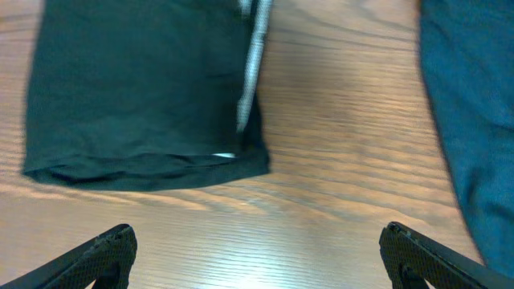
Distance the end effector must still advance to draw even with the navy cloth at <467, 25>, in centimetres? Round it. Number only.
26
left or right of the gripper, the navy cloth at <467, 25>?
right
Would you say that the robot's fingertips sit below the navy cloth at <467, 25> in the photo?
yes
